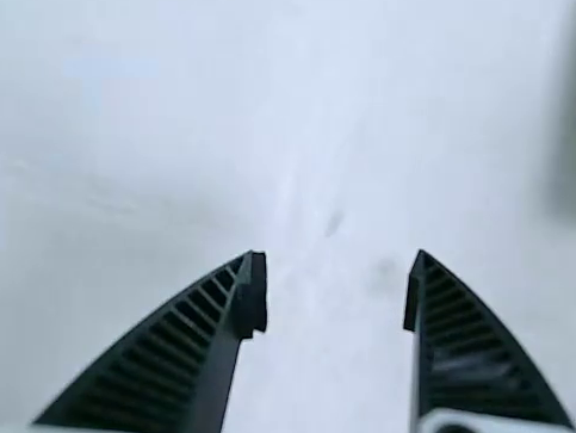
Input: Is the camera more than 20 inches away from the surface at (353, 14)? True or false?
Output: false
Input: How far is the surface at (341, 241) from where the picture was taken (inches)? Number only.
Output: 9.8
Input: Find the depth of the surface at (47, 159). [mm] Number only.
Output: 277
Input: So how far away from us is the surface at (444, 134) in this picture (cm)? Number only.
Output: 26.8
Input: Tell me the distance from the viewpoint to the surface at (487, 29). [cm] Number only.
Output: 29.4
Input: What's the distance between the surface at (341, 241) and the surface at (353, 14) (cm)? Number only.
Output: 13.9
